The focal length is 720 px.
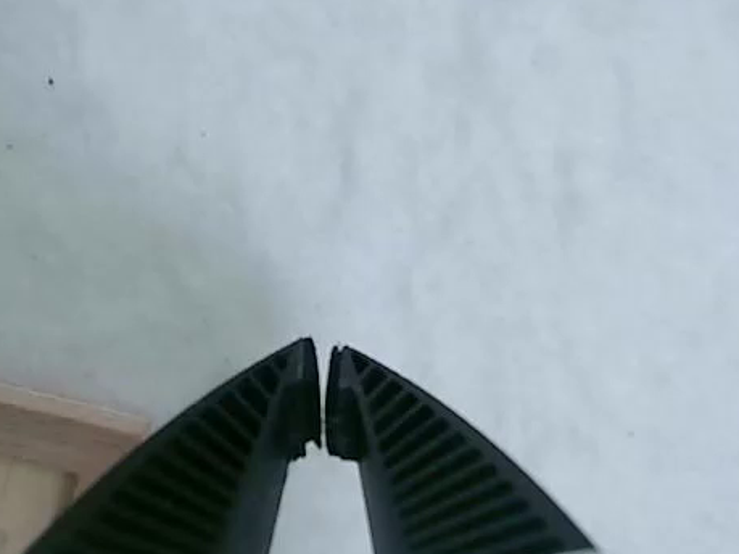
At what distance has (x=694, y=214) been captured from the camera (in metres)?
0.144

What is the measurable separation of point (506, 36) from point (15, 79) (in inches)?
3.56

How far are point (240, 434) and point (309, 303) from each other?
4.1cm

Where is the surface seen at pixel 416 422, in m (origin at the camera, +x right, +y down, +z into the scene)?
(0.007, 0.022, 0.107)

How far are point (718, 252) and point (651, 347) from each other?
2.3 centimetres

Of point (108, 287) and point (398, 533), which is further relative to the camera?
point (108, 287)

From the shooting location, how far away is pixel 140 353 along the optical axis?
0.139 metres

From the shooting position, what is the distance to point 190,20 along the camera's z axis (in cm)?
13.2

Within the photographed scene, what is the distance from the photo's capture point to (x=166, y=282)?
5.44 inches

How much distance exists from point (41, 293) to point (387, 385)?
0.069 m

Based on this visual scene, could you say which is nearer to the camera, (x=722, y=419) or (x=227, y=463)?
(x=227, y=463)

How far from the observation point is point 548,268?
143mm

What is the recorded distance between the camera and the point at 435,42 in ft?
0.447

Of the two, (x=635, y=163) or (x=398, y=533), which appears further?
(x=635, y=163)

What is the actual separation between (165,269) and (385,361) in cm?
4.6

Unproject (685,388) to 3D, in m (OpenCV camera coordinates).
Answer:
(0.064, 0.023, 0.149)

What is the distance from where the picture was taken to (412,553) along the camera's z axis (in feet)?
0.282

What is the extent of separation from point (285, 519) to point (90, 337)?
0.052 meters

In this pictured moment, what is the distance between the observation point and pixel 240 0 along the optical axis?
13.3cm

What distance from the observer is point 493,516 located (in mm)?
89

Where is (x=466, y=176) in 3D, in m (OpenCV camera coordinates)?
(0.019, -0.019, 0.140)
